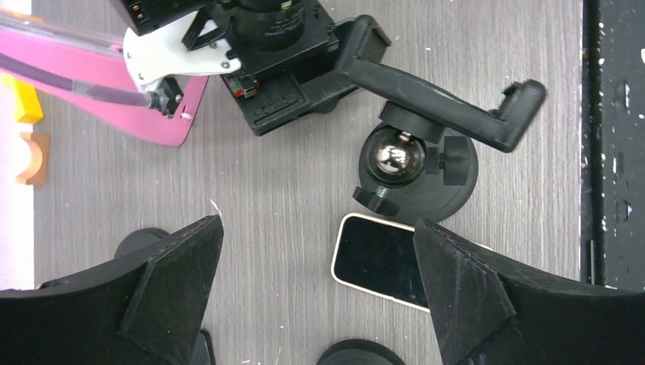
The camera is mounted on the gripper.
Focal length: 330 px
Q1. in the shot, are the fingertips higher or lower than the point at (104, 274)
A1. higher

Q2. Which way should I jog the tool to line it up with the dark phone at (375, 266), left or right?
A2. right

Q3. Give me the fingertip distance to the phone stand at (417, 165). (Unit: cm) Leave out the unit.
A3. 5.2

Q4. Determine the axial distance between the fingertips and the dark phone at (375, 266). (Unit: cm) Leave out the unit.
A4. 6.7

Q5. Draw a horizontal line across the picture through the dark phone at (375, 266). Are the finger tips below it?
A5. no

